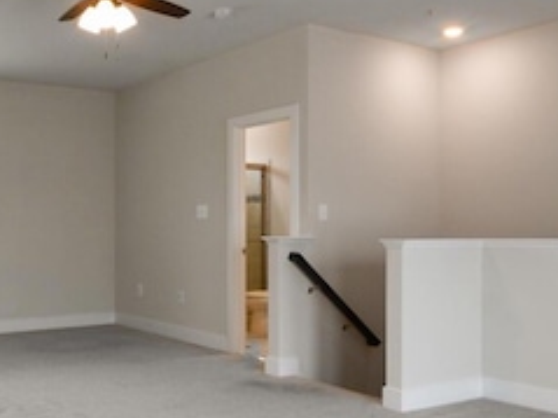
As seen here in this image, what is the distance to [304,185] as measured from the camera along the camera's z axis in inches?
210

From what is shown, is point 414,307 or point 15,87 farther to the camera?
point 15,87

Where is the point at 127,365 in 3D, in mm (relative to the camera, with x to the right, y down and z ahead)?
(-1212, 1246, 5094)

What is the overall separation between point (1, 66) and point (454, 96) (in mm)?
4116

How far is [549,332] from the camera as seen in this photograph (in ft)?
14.7

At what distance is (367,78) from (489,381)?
2534mm

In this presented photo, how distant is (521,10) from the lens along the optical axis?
5392 millimetres

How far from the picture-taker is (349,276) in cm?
563

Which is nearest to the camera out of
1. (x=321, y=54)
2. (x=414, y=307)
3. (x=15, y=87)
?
(x=414, y=307)

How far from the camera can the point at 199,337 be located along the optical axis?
6.23 metres

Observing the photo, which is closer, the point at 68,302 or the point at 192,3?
the point at 192,3

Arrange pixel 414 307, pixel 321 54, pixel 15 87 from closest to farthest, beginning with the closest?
pixel 414 307 → pixel 321 54 → pixel 15 87

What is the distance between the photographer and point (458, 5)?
517 cm

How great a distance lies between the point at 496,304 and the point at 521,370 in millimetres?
427

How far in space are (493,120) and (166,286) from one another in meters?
3.25

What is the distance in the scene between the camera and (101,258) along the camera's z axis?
289 inches

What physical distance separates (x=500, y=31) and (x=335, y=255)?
221cm

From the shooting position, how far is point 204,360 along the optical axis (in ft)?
17.8

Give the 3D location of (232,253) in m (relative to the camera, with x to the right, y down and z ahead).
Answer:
(-0.45, 0.40, 5.95)

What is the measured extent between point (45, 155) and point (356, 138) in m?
3.34

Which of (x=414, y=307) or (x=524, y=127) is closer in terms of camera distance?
(x=414, y=307)

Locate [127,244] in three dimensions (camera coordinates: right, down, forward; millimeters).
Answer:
(-1720, 396, 7266)

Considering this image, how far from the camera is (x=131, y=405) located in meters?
3.93
